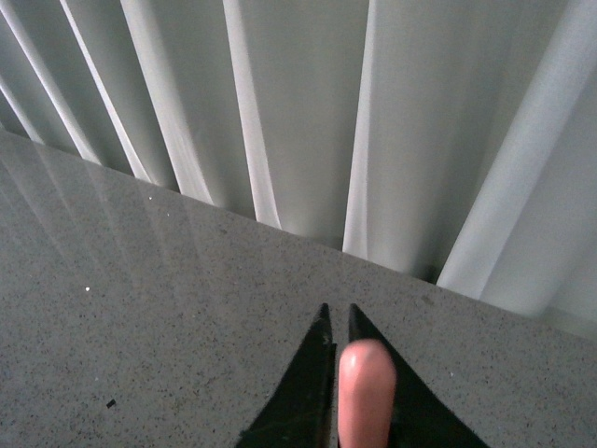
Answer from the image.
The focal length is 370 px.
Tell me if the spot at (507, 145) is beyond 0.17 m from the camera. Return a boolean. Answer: True
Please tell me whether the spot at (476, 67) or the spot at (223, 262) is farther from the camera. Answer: The spot at (223, 262).
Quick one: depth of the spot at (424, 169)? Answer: 0.36 m.
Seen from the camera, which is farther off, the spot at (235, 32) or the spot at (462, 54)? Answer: The spot at (235, 32).
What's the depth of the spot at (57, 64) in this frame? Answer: 0.56 m.
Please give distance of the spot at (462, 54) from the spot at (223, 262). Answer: 0.34 m.
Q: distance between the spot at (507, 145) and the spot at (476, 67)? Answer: 0.07 m.
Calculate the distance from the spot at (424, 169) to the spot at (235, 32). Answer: 0.22 m.
